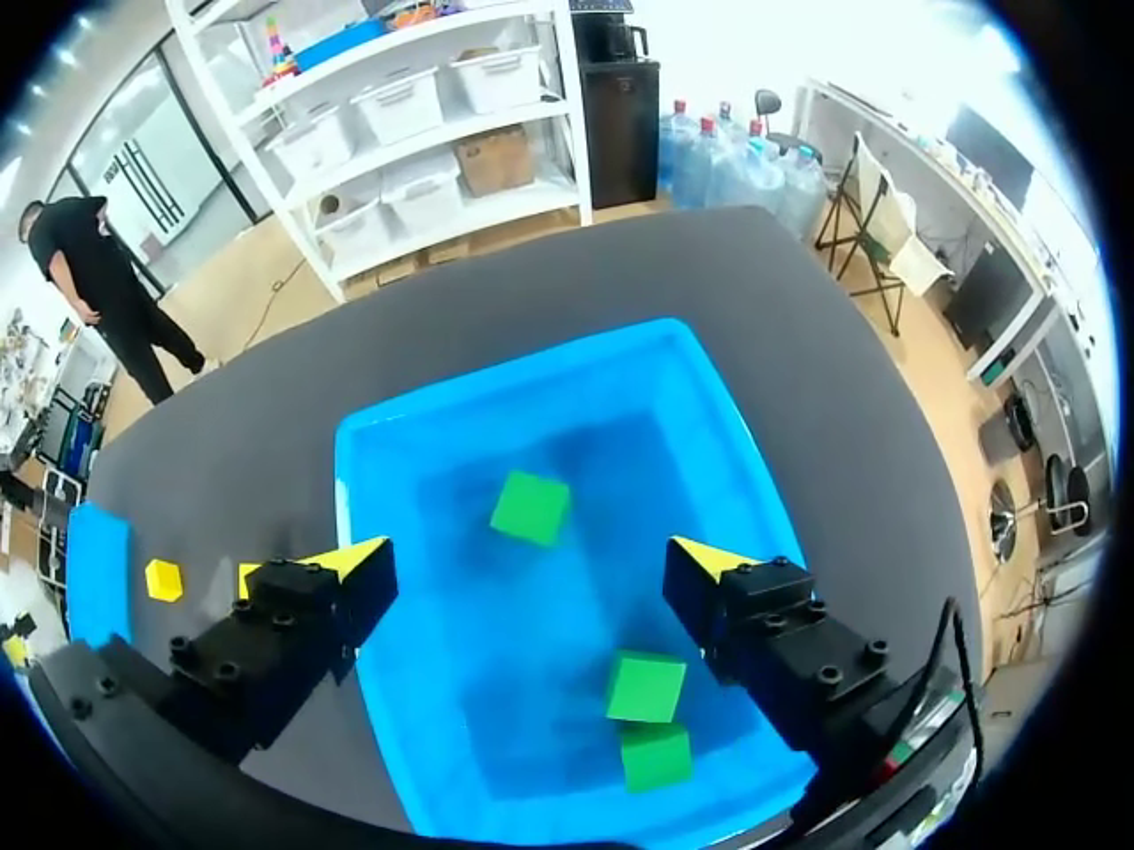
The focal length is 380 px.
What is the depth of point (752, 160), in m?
0.92
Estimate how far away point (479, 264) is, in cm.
30.2
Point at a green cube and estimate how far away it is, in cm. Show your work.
Location: (534, 503)
Endpoints: (500, 497), (564, 518)
Size in the image = √((564 - 500)² + (518 - 497)²) = 67 px
Actual size ≈ 3.1 cm
Depth = focal length × actual size / size in the image = 380 × 3.1 / 67 = 17.6 cm
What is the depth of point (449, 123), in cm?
94.5
